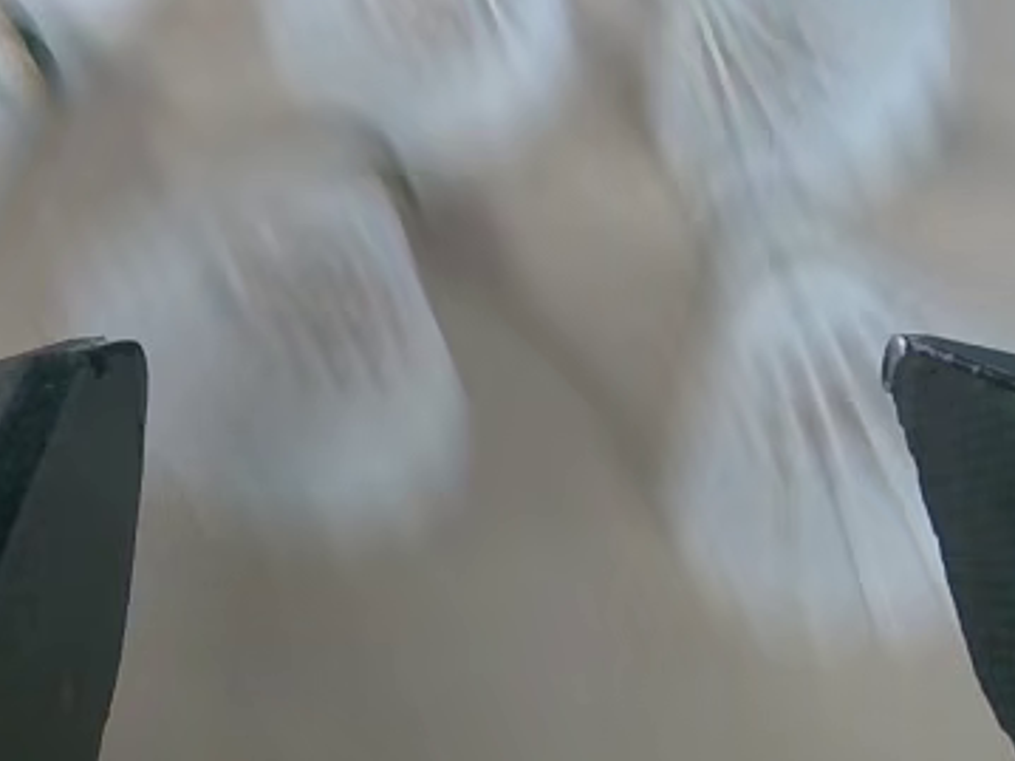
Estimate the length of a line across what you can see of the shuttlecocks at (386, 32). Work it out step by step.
True size: about 6.8 cm
Edges: (265, 27), (573, 42)
Apparent size = sqrt((573 - 265)^2 + (42 - 27)^2) = 308 px
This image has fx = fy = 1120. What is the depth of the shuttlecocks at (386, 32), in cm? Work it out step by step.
Depth = focal length * true size / apparent size = 1120 * 6.8 / 308 = 24.7 cm
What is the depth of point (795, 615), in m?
0.163
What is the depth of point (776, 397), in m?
0.187
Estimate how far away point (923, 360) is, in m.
0.096
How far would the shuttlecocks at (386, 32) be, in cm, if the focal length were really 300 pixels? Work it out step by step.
Depth = focal length * true size / apparent size = 300 * 6.8 / 308 = 6.6 cm
